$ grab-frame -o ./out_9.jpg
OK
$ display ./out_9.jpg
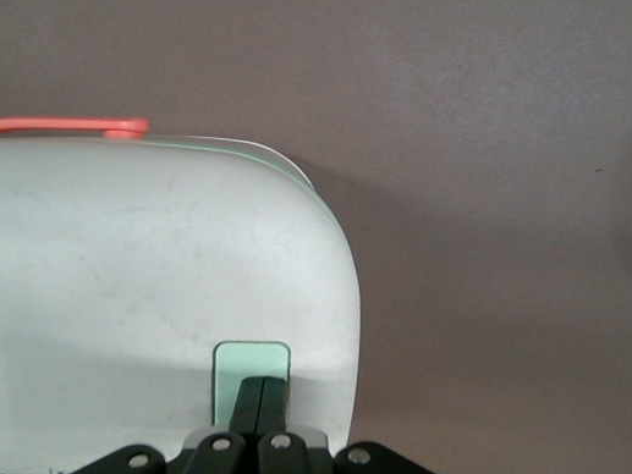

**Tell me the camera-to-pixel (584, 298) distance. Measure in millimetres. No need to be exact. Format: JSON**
{"answer_mm": 357}

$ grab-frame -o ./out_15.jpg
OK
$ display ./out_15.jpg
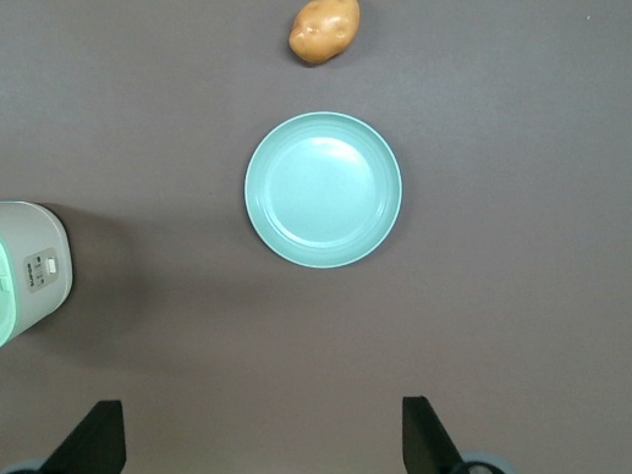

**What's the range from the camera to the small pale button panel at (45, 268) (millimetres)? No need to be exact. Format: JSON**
{"answer_mm": 553}

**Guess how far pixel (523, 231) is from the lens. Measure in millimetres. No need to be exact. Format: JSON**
{"answer_mm": 627}

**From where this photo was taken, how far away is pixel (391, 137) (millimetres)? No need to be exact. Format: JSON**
{"answer_mm": 606}

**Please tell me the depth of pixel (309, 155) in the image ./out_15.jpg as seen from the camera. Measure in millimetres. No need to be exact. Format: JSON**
{"answer_mm": 602}

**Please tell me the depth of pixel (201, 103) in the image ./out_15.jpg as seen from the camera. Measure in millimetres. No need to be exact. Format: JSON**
{"answer_mm": 599}

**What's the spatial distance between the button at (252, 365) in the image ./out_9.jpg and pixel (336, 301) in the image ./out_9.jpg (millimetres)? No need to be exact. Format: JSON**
{"answer_mm": 35}

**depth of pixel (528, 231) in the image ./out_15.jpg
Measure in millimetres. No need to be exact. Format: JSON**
{"answer_mm": 627}

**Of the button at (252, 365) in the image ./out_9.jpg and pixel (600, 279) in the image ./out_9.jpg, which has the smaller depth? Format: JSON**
{"answer": "button at (252, 365) in the image ./out_9.jpg"}

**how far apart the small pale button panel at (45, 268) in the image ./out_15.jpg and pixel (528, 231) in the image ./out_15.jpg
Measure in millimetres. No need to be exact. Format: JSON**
{"answer_mm": 611}

